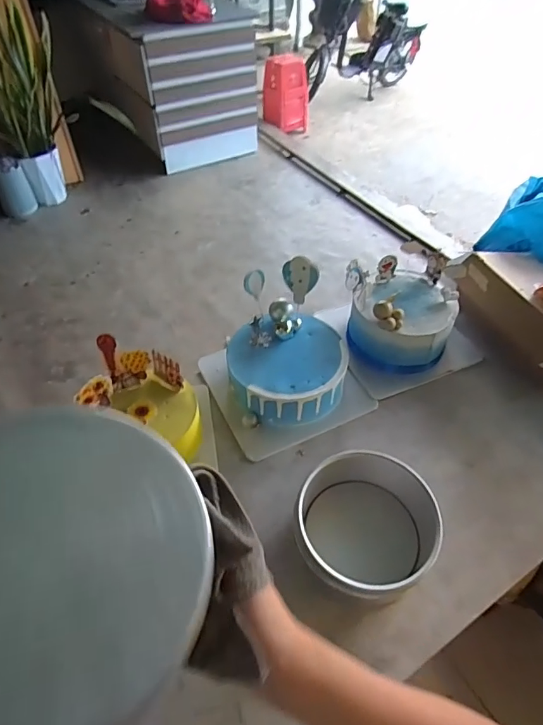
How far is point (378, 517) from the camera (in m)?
0.596
